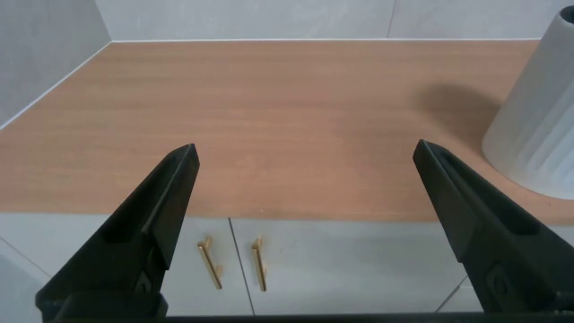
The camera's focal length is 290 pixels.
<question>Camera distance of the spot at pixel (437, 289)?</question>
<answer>about 58.3 centimetres</answer>
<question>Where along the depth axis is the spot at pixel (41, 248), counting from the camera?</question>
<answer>about 48.2 centimetres</answer>
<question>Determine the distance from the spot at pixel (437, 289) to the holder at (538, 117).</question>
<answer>about 37.8 centimetres</answer>
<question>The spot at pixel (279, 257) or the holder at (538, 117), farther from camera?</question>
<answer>the spot at pixel (279, 257)</answer>
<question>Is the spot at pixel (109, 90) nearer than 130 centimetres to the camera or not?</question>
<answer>yes</answer>
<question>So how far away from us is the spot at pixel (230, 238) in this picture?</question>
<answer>about 44.9 centimetres</answer>
